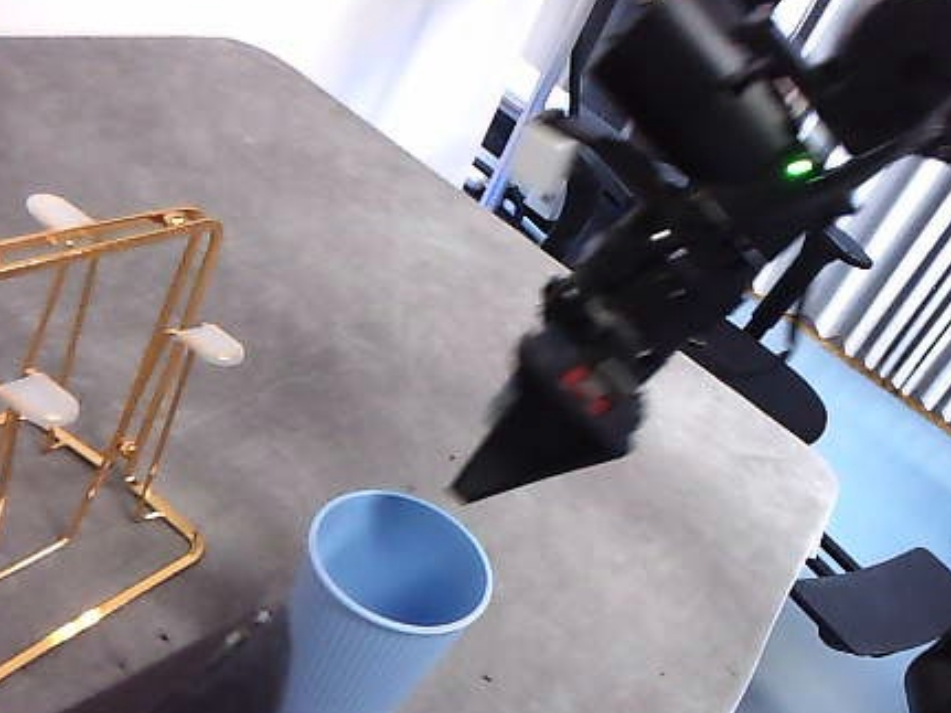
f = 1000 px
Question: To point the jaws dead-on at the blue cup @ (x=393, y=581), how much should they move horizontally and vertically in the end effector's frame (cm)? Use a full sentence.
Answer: Aligning the claw with the blue cup @ (x=393, y=581) in the gripper's own frame takes 11.2 cm left and 16.4 cm down.

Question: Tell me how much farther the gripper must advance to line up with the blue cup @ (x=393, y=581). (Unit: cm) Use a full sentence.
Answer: Projected onto the approach axis, the distance from the fingertips to the blue cup @ (x=393, y=581) comes to 30.8 cm.

